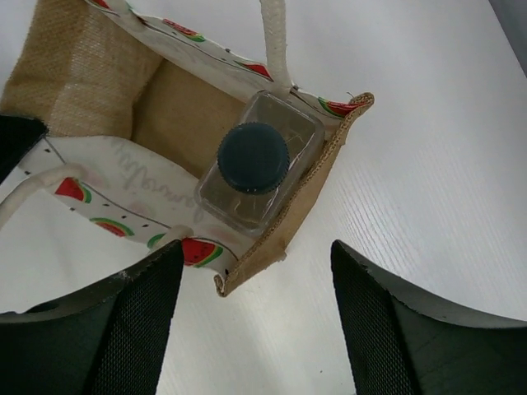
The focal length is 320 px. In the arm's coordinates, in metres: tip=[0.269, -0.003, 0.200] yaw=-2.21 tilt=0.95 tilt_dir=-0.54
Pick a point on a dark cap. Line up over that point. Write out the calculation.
Dark cap: pixel (253, 154)
Spot straight below the gripper: (266, 238)
Error right in the image ~ -0.004 m
Error up in the image ~ 0.043 m
Image right, in the arm's axes = (cos(yaw), sin(yaw)) = (cos(-2.21), sin(-2.21)) = (-0.597, -0.803)
Image up, in the arm's axes = (-sin(yaw), cos(yaw)) = (0.803, -0.597)
Move = error right * image right + error up * image up = -0.004 * (-0.597, -0.803) + 0.043 * (0.803, -0.597) = (0.037, -0.022) m
Goal = tip + move = (0.269, -0.003) + (0.037, -0.022) = (0.306, -0.025) m
Length of the move = sqrt(0.037**2 + (-0.022)**2) = 0.043 m
Lined up before moving (within 0.02 m)? 0.043 >= 0.02, so no
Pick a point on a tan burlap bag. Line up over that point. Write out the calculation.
Tan burlap bag: pixel (85, 77)
Spot straight below the gripper: (266, 238)
Error right in the image ~ -0.149 m
Error up in the image ~ 0.121 m
Image right, in the arm's axes = (cos(yaw), sin(yaw)) = (cos(-2.21), sin(-2.21)) = (-0.597, -0.803)
Image up, in the arm's axes = (-sin(yaw), cos(yaw)) = (0.803, -0.597)
Move = error right * image right + error up * image up = -0.149 * (-0.597, -0.803) + 0.121 * (0.803, -0.597) = (0.186, 0.047) m
Goal = tip + move = (0.269, -0.003) + (0.186, 0.047) = (0.455, 0.044) m
Length of the move = sqrt(0.186**2 + 0.047**2) = 0.192 m
Lined up before moving (within 0.02 m)? 0.192 >= 0.02, so no
